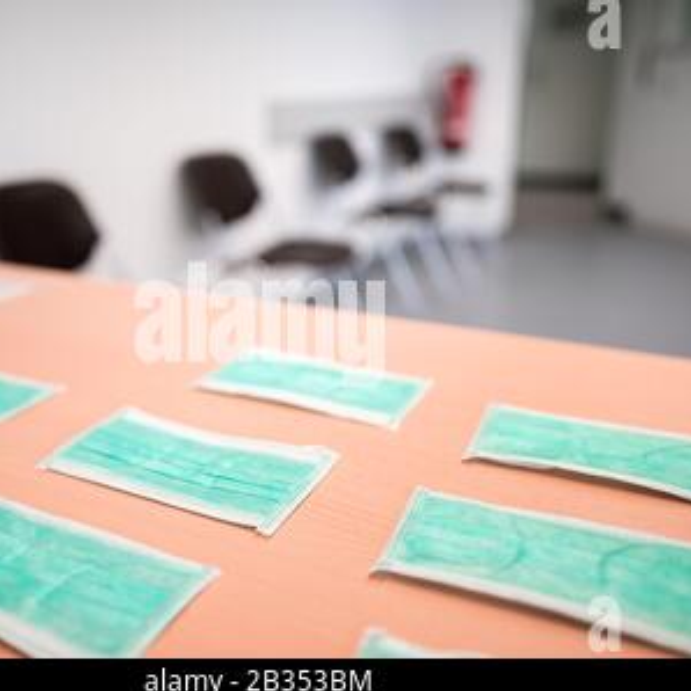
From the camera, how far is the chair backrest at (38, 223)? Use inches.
99 in
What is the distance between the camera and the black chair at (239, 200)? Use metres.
3.26 m
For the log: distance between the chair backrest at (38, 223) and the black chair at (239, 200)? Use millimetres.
927 mm
